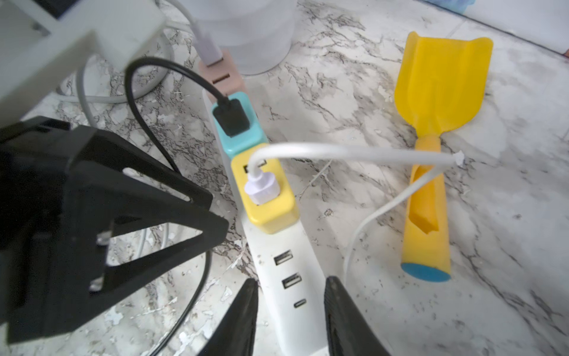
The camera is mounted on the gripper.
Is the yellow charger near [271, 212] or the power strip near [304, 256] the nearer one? That's the yellow charger.
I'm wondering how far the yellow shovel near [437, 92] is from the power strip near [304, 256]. roughly 0.182 m
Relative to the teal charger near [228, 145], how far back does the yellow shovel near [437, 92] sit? 0.067 m farther.
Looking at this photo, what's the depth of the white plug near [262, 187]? I'd estimate 0.085 m.
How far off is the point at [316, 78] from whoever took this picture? 0.217 m from the camera.
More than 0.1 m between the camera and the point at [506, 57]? Yep.
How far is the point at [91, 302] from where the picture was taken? It's about 0.078 m away.
